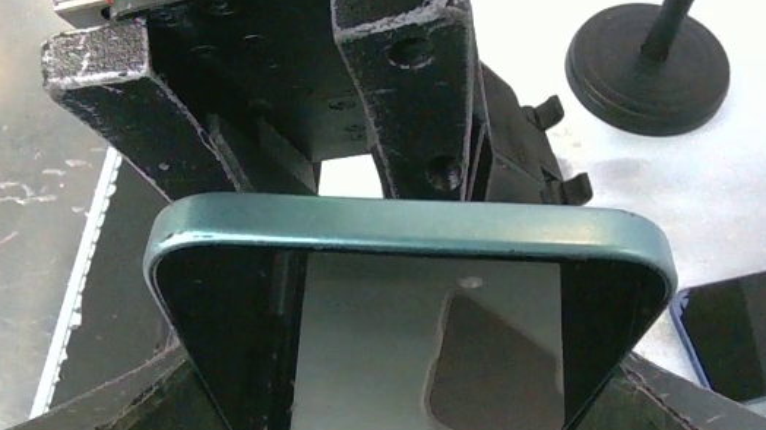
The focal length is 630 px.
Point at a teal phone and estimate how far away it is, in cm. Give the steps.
Position in the image: (408, 332)
Opposite edges: (184, 346), (618, 363)
Size in the image = sqrt((618 - 184)^2 + (363 - 346)^2) = 434 px
Actual size: about 6.8 cm
Depth = focal length * actual size / size in the image = 630 * 6.8 / 434 = 9.9 cm
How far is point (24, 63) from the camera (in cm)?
45.2
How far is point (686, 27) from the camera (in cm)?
44.4
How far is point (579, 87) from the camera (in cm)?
43.3
